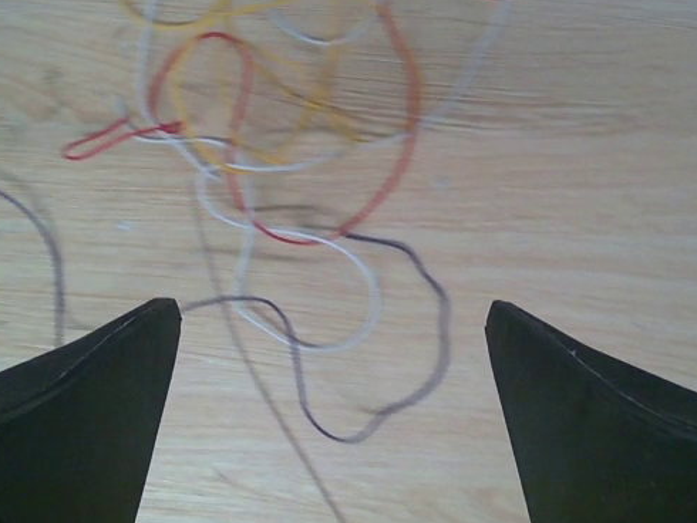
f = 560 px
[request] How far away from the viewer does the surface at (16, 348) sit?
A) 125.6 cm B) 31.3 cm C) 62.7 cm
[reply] B
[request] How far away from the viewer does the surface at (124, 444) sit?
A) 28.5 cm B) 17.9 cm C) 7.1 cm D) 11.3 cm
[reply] D
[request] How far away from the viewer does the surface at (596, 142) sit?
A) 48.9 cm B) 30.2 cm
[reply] B
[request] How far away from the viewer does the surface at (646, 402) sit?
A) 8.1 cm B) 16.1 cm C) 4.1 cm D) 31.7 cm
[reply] A
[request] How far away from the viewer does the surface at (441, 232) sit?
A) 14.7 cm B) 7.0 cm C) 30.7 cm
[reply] C
